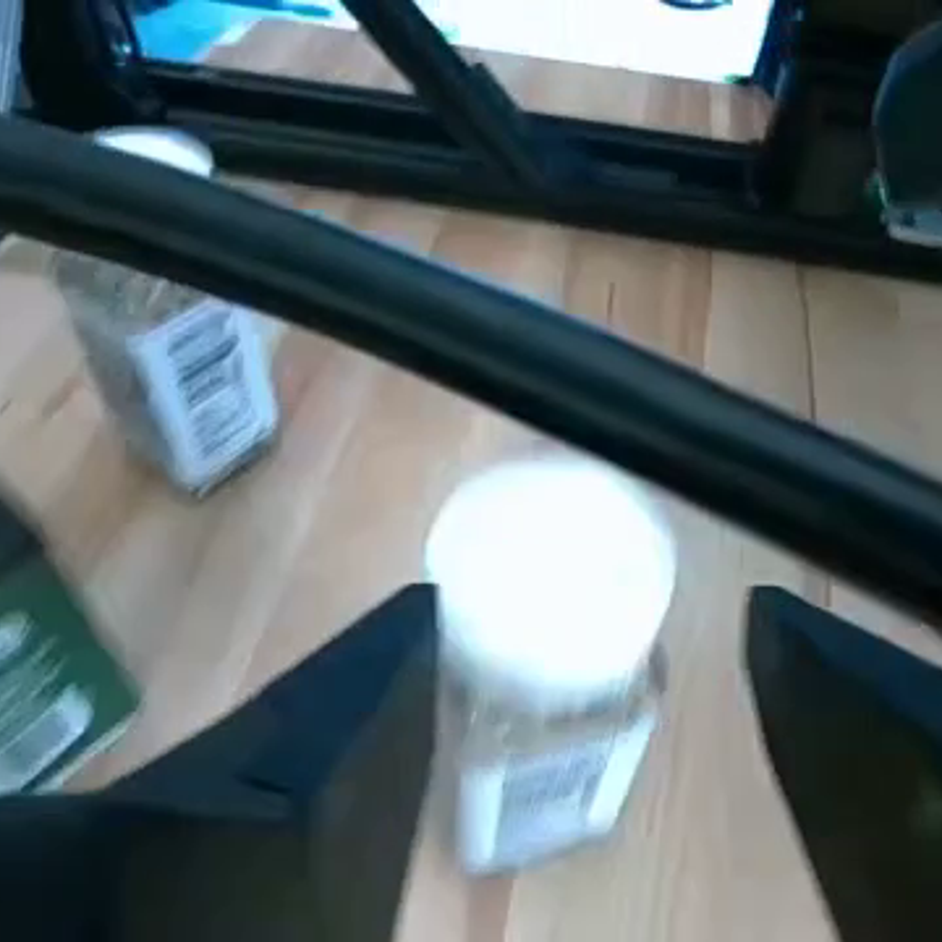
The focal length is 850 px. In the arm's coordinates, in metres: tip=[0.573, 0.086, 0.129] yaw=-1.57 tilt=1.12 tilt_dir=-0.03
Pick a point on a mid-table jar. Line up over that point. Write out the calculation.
Mid-table jar: at (553, 658)
Spot straight below the gripper: (514, 935)
Gap right in the picture: about -0.003 m
Gap up in the picture: about 0.012 m
Picture right, in the arm's axes = (cos(yaw), sin(yaw)) = (cos(-1.57), sin(-1.57)) = (0.001, -1.000)
Picture up, in the arm's axes = (-sin(yaw), cos(yaw)) = (1.000, 0.001)
Move = gap right * picture right + gap up * picture up = -0.003 * (0.001, -1.000) + 0.012 * (1.000, 0.001) = (0.012, 0.003) m
Goal = tip + move = (0.573, 0.086) + (0.012, 0.003) = (0.585, 0.089) m
Length of the move = sqrt(0.012^2 + 0.003^2) = 0.012 m
Lined up before moving (within 0.02 m)? 0.012 < 0.02, so yes
